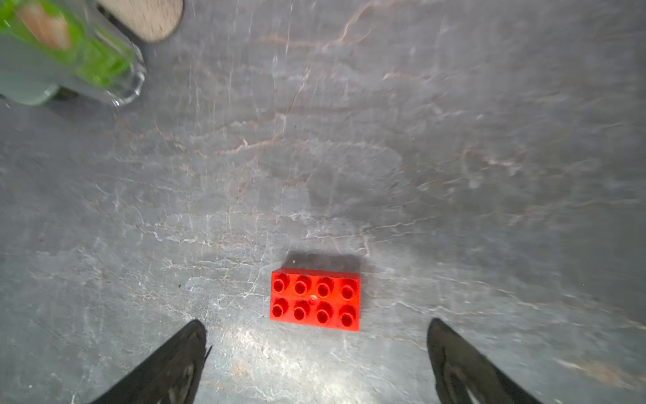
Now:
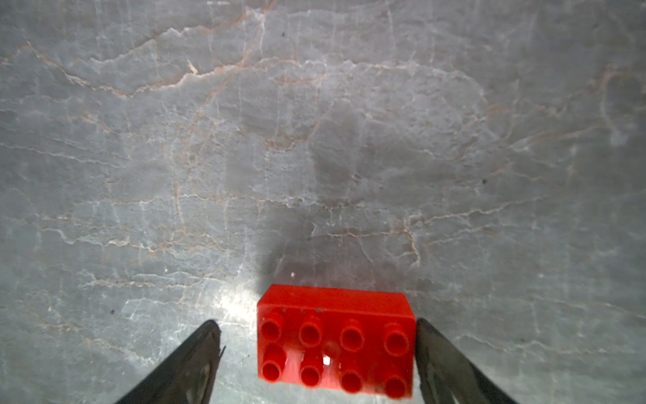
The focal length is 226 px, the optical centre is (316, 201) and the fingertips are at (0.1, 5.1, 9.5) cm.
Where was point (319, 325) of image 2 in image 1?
[305, 283]
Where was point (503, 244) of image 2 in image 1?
[417, 244]
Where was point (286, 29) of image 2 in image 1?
[297, 124]
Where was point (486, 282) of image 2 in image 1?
[408, 267]
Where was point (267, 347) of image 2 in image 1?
[276, 297]
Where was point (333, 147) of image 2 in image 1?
[320, 186]
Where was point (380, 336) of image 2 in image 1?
[338, 289]
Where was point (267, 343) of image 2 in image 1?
[276, 295]
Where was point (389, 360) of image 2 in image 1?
[343, 303]
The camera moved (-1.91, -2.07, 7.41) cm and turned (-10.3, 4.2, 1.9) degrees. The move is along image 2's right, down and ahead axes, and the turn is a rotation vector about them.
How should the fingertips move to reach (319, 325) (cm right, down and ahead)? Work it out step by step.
Same point in image 1: (305, 283)
Lens distortion: small
With the camera's turn undone = (305, 283) rotated by (10.3, -4.2, -1.9) degrees = (291, 240)
Shift in y = 240 - 325 = -85 px
Pixels from centre = 240 - 201 = 39 px
Depth = (focal length * move down - pixels from centre * move ahead) / shift = (226 * (-2.07) - 39 * 7.41) / (-85) = (-467.82 - 288.99) / (-85) = -756.81 / (-85) = 8.9 cm
Right of the camera: about 0.1 cm
Down from the camera: about 4.6 cm
From the fingertips = (right, down, depth) - fingertips = (0.1, 4.6, 8.9) - (0.1, 5.1, 9.5) = (0.0, -0.5, -0.6) cm
Between the fingers? yes
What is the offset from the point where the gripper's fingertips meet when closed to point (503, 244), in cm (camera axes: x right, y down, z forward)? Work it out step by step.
Same point in image 1: (417, 244)
Lens distortion: small
With the camera's turn undone = (417, 244) rotated by (10.3, -4.2, -1.9) degrees = (397, 199)
Shift in x = 397 - 503 = -106 px
Pixels from centre = 397 - 316 = 81 px
Depth = (focal length * move right - pixels from centre * move ahead) / shift = (226 * (-1.91) - 81 * 7.41) / (-106) = (-431.66 - 600.21) / (-106) = -1031.87 / (-106) = 9.7 cm
Right of the camera: about 8.1 cm
Down from the camera: about 1.7 cm
From the fingertips = (right, down, depth) - fingertips = (8.1, 1.7, 9.7) - (0.1, 5.1, 9.5) = (8.0, -3.4, 0.2) cm
Between the fingers? no
